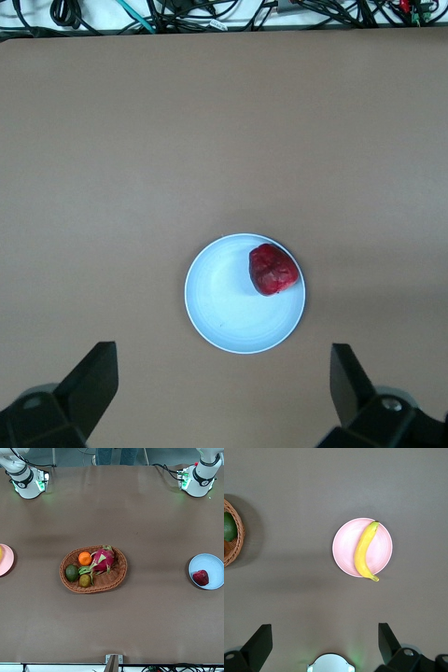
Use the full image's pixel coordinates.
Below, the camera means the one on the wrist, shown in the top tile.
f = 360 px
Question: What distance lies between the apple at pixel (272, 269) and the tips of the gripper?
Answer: 382 mm.

